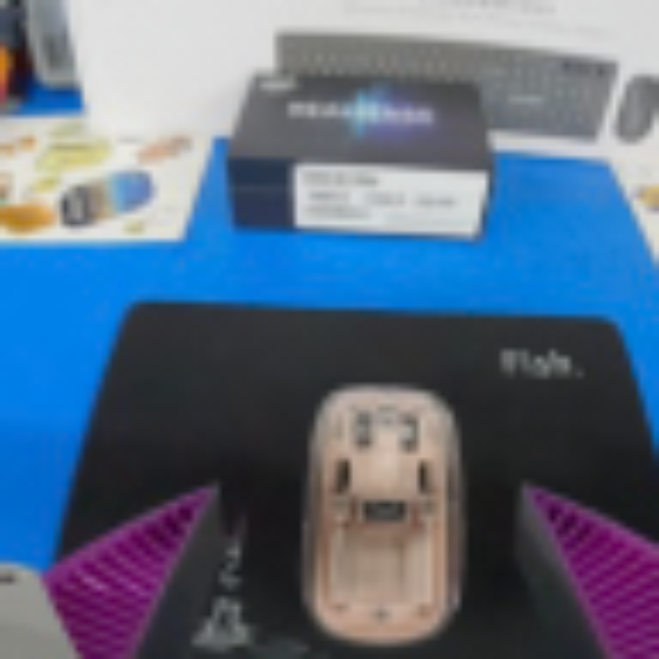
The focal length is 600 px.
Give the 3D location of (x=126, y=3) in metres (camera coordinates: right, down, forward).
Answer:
(-0.133, -0.204, 0.327)

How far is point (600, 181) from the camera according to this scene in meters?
0.381

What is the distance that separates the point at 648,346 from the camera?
11.52 inches

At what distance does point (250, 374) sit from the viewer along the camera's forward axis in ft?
0.928

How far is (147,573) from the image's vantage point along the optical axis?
116 millimetres

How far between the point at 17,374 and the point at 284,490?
0.153m

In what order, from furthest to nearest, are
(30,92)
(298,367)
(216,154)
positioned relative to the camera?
(30,92), (216,154), (298,367)

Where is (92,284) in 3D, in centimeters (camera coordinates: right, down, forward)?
(-13.4, -2.3, 32.2)

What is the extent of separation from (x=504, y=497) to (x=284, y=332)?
13.2 centimetres

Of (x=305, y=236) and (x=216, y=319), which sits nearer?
(x=216, y=319)

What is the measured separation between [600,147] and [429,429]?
26.6 cm

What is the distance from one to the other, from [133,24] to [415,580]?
0.354 m

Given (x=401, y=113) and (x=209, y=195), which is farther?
(x=209, y=195)

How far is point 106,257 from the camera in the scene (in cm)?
33.5

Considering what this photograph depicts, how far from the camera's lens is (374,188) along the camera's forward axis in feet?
1.043

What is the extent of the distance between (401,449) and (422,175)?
14.9 cm

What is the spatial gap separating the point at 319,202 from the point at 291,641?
0.740 ft

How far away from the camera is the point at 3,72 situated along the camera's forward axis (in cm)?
41.3

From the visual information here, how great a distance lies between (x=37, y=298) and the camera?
31.4cm

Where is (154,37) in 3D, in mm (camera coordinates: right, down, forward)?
(-117, -187, 347)

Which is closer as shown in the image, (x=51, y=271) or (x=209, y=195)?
(x=51, y=271)

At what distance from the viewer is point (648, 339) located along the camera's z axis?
29.6 centimetres

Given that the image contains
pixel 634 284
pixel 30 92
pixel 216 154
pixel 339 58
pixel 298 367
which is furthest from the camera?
pixel 30 92
